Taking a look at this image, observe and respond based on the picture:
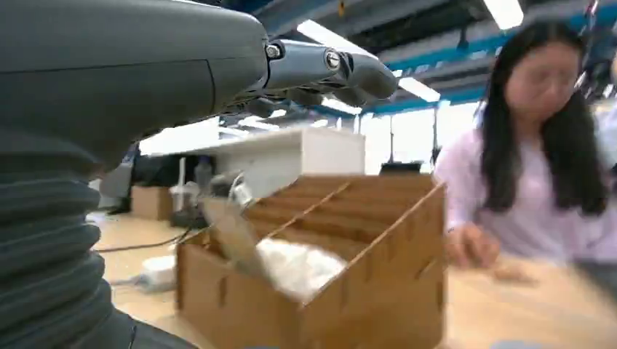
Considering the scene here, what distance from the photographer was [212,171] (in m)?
1.147

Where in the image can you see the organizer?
(385, 283)
